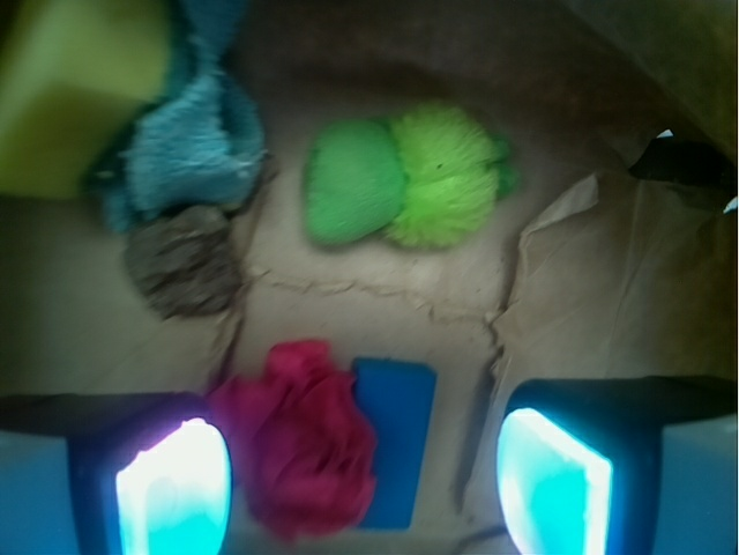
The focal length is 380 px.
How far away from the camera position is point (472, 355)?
137 mm

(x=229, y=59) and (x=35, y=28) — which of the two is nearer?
(x=35, y=28)

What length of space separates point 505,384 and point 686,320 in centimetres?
7.5

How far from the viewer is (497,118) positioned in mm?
126

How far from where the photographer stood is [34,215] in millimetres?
123

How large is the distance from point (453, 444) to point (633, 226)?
0.104 m

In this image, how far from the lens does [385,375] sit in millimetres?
119

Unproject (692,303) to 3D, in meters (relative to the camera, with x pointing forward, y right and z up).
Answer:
(0.134, 0.130, -0.008)

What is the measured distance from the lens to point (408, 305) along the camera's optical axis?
0.135m

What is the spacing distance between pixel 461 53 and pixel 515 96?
0.023 m

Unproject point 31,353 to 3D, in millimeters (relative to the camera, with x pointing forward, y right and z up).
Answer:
(123, -110, -24)

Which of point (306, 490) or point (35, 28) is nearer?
point (35, 28)

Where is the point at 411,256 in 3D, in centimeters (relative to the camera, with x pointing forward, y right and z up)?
(13.3, 2.1, 0.9)

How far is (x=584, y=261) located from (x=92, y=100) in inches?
5.98

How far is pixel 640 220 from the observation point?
0.133 metres

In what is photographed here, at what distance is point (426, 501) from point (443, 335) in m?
0.061

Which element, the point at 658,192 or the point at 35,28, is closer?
the point at 35,28

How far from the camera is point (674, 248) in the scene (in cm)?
13.3

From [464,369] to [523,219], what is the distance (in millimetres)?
57

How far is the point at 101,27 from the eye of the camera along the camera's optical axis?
0.066 m

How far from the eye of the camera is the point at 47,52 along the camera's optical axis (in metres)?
0.063
